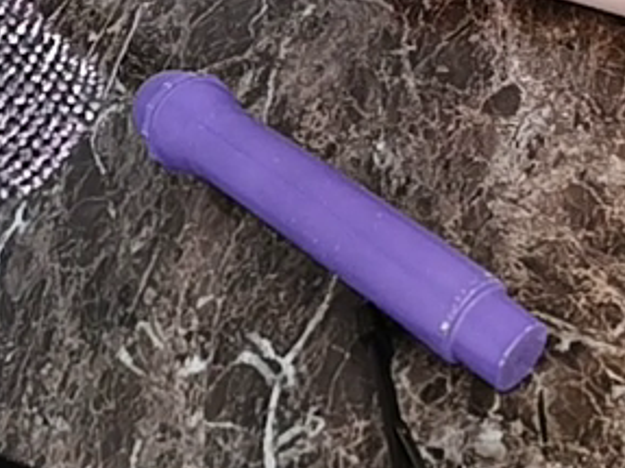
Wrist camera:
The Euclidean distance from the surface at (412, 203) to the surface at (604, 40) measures 10 centimetres.
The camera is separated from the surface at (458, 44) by 32 centimetres.
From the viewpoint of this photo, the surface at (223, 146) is 31 centimetres away.
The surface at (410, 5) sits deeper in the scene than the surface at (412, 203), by 6 centimetres.
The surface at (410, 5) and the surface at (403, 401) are 19 centimetres apart.
